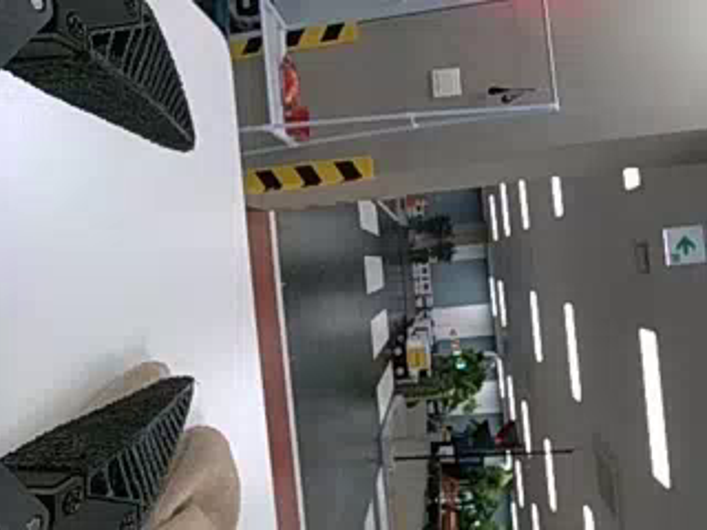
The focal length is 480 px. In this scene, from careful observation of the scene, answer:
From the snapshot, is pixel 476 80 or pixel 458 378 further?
pixel 458 378

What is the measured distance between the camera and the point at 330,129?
219.8 cm

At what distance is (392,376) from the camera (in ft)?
28.716

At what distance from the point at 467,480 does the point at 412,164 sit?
9.307 meters

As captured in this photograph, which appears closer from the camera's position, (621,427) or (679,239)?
(679,239)

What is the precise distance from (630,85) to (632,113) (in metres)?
0.124

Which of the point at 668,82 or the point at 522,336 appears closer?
the point at 668,82

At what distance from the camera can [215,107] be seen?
609 mm

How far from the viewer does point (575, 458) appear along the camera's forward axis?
6.474m

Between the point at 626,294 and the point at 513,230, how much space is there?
12.798 feet

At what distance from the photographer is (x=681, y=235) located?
2776 millimetres

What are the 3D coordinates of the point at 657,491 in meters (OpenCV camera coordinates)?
(2.617, 1.953, 3.944)

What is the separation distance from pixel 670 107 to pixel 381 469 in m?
5.708

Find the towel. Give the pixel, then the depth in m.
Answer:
(204, 482), 0.425 m

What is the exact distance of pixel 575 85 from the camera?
2002 mm

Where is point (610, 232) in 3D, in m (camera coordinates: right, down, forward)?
(2.491, -0.309, 4.472)

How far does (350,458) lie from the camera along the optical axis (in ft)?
15.694

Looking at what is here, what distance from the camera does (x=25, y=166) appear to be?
32.1cm
